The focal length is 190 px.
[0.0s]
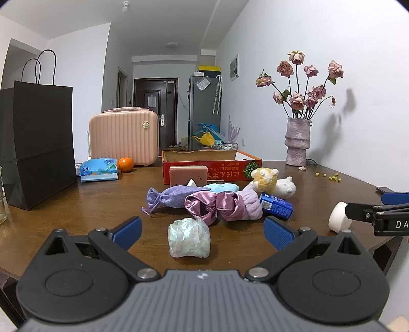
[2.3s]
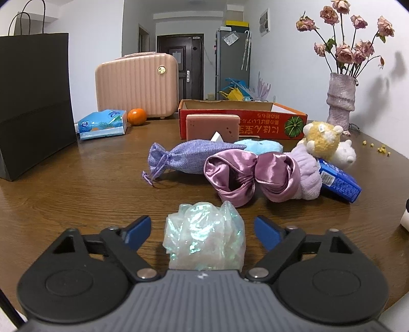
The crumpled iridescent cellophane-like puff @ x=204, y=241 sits 0.11 meters from the camera.
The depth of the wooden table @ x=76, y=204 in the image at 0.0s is 0.39 meters.
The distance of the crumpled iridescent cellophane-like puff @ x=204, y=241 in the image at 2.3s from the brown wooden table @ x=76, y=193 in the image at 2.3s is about 0.22 meters.
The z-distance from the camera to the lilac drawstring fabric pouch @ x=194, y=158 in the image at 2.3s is 0.24 meters.
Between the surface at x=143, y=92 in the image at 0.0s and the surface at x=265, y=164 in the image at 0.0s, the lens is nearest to the surface at x=265, y=164 in the image at 0.0s.
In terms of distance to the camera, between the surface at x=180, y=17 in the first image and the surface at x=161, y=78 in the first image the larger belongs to the surface at x=161, y=78 in the first image.
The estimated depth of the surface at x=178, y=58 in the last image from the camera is 4.14 meters.
